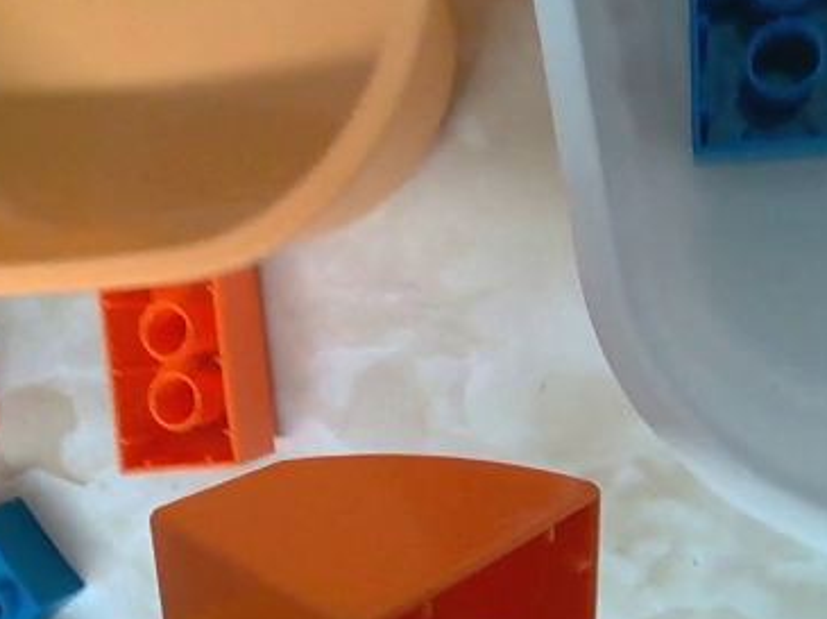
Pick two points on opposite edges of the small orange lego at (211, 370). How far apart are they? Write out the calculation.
Actual size ≈ 3.6 cm
Edges: (113, 383), (268, 363)
Size in pixels = sqrt((268 - 113)^2 + (383 - 363)^2) = 156 px
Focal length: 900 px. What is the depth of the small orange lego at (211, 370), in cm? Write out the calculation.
Distance from the camera = focal length * actual size / size in pixels = 900 * 3.6 / 156 = 20.8 cm
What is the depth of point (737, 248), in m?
0.18
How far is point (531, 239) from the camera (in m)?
0.20
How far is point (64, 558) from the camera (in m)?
0.24
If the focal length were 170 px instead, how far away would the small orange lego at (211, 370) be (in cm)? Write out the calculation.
Distance from the camera = focal length * actual size / size in pixels = 170 * 3.6 / 156 = 3.9 cm
